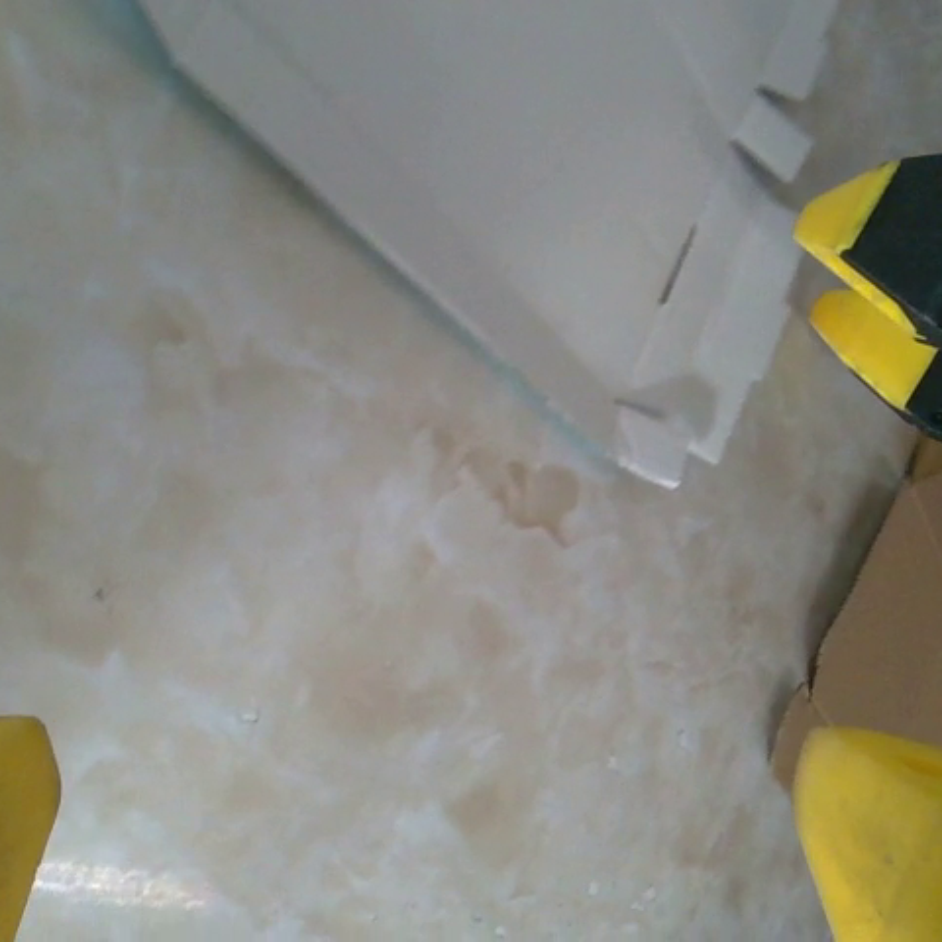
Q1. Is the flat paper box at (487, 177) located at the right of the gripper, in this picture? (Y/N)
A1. Y

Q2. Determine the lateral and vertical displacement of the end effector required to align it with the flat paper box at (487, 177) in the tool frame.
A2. Right 1 in, up 2 in.

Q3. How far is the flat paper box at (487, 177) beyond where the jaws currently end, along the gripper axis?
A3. 8 in.

